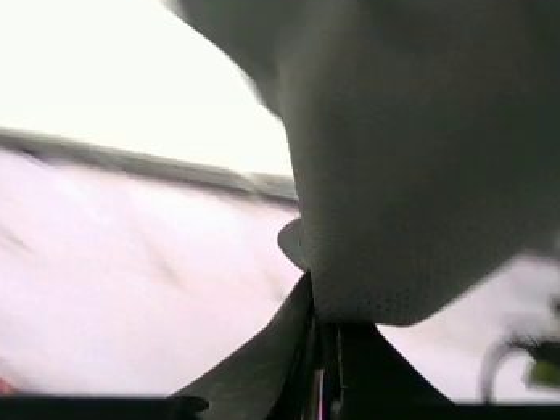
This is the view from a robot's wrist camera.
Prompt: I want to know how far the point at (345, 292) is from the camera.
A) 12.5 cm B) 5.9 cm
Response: A) 12.5 cm

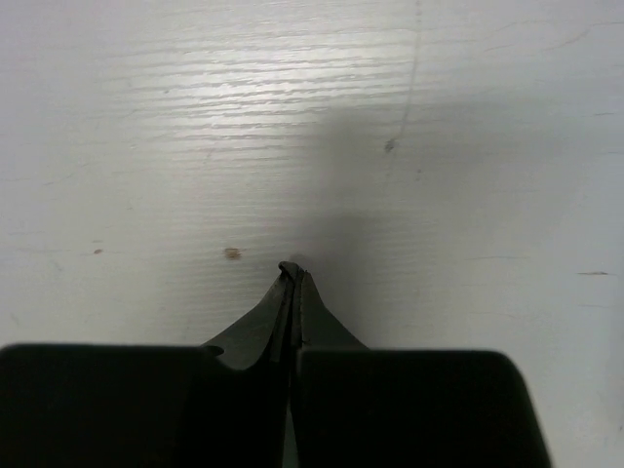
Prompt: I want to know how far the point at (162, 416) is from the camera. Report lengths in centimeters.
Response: 3.0 cm

